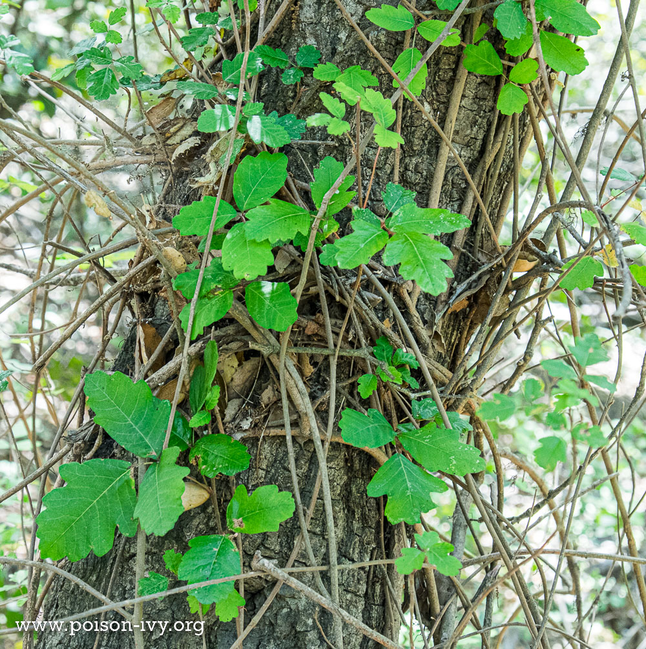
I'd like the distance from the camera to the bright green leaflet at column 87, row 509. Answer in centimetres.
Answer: 46.0
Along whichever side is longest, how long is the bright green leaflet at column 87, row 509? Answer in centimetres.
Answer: 8.0
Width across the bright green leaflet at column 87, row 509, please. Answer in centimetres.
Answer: 5.5
